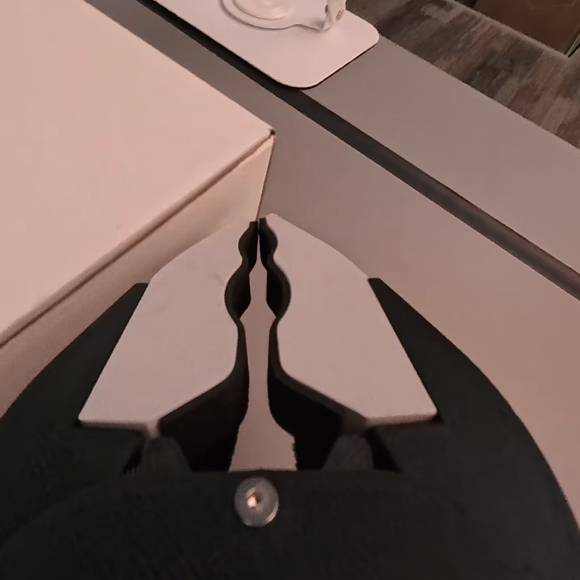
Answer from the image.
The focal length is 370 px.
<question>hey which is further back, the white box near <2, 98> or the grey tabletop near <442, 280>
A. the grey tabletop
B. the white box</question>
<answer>A.</answer>
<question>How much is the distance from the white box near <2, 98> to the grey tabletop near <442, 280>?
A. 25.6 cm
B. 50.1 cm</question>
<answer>A.</answer>
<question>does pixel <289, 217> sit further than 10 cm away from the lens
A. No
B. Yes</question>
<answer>B.</answer>
